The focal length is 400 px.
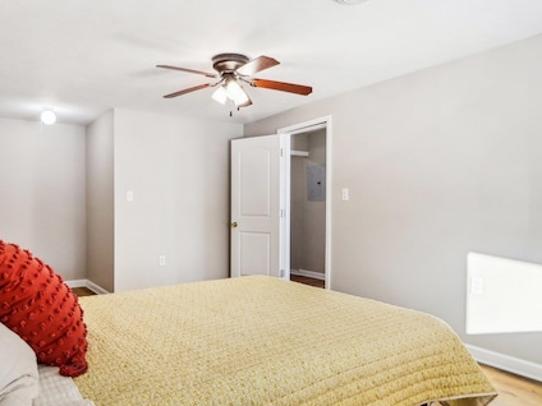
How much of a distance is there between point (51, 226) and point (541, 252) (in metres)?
5.11

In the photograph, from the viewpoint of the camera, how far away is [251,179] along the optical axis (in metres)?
4.89

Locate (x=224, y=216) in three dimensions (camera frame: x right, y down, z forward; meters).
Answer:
(-0.62, 0.18, 5.24)

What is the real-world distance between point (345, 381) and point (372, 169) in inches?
104

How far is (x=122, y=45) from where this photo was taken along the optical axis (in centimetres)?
270

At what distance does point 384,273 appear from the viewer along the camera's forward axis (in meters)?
3.64

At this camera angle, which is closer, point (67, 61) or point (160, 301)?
point (160, 301)

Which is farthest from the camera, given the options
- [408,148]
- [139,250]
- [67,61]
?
[139,250]

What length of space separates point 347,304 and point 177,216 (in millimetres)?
3180

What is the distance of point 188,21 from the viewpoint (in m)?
2.38

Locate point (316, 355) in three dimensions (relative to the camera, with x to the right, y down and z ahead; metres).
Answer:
(0.15, 0.52, 1.37)

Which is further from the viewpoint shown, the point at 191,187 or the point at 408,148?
the point at 191,187

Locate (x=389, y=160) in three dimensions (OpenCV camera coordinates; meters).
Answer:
(1.03, -0.37, 3.63)

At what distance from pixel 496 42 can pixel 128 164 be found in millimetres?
3531

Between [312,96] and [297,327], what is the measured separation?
9.77ft

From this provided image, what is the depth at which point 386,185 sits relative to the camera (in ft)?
11.9

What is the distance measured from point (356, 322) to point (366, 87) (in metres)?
2.64

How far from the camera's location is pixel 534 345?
2758 mm

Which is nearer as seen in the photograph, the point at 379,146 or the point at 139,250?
the point at 379,146

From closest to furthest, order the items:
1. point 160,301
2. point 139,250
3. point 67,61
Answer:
point 160,301 → point 67,61 → point 139,250

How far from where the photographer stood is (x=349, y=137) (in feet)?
13.0

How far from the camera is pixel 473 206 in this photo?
10.1 ft

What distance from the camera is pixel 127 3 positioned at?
2156 millimetres
